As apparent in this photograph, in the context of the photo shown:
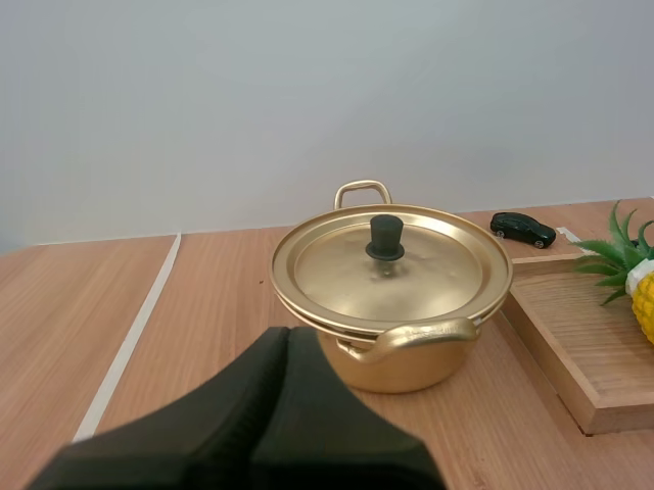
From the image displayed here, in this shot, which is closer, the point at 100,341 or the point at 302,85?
the point at 100,341

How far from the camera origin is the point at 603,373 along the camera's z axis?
27.1 cm

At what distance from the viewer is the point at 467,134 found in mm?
464

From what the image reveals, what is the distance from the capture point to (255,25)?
1.272 ft

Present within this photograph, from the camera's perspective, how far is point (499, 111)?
45.3cm

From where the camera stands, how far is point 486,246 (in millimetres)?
298

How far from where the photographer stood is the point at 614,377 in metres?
0.27

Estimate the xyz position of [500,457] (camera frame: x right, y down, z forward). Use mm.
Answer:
(99, 128, 232)

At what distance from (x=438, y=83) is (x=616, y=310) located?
279mm

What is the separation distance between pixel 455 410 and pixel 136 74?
1.383ft

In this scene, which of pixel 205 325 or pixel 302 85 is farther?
pixel 302 85

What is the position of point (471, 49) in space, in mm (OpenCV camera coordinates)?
(147, -200, 416)

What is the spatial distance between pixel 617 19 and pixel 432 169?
0.24 m

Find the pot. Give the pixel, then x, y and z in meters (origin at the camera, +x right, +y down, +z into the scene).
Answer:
(429, 362), at (0.061, 0.076, 0.247)

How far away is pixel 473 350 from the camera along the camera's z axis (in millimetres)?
307

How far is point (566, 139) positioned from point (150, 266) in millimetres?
506

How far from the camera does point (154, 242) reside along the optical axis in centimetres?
48.2

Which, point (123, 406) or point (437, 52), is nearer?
point (123, 406)
